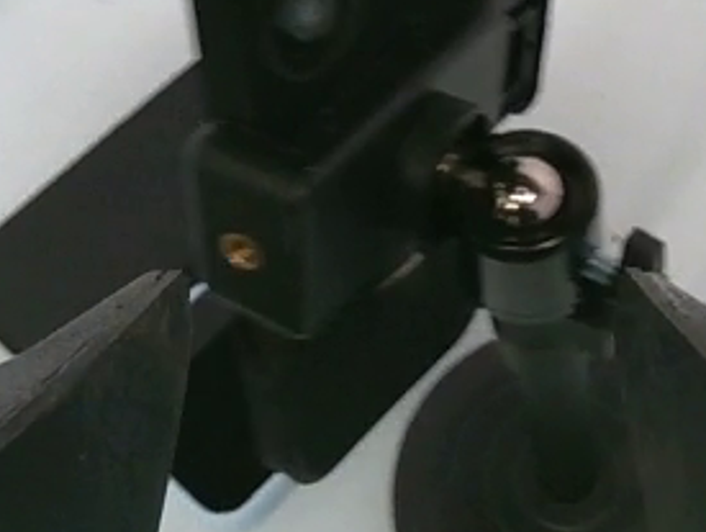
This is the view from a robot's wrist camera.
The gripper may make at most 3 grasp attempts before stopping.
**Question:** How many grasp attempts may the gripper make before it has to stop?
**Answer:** 3 attempts

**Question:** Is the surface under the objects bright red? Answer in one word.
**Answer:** No

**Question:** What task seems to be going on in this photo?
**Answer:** The gripper seems to be reaching for a black device mounted on a stand.

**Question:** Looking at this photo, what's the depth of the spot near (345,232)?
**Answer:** 6.4 inches.

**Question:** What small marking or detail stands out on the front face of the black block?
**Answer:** It has a small round brass-coloured spot, like a screw or threaded insert.

